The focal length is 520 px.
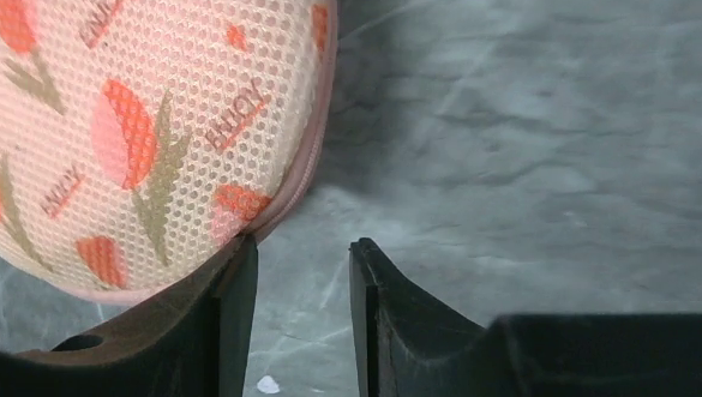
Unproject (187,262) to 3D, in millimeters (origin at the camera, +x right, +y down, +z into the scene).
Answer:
(-49, 19, 154)

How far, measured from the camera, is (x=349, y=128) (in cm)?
16.5

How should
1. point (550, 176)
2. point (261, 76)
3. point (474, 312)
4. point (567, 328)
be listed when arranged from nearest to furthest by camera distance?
point (567, 328)
point (261, 76)
point (550, 176)
point (474, 312)

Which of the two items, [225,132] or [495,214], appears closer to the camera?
[225,132]

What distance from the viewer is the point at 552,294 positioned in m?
0.163

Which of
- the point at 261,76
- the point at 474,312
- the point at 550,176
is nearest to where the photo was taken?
the point at 261,76

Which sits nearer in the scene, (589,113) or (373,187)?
(589,113)

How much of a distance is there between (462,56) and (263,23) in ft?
0.187

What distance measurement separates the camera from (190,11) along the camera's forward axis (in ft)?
0.424

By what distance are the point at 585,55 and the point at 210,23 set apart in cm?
9.7

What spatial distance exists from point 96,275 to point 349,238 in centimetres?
8.5

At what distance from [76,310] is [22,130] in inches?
4.62

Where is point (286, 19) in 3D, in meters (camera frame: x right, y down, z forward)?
(-0.016, -0.043, 0.123)

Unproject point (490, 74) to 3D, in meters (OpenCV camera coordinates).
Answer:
(0.039, -0.035, 0.146)

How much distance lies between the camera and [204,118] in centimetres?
13.7

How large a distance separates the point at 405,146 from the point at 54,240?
117 millimetres

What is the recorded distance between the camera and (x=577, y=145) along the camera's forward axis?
0.477ft

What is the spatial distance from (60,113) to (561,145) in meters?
0.146

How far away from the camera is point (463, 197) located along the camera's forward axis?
0.529ft

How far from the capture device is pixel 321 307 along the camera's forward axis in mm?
193

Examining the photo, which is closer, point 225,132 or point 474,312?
point 225,132

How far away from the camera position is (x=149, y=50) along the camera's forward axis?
0.445 ft

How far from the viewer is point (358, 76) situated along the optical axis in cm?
15.8
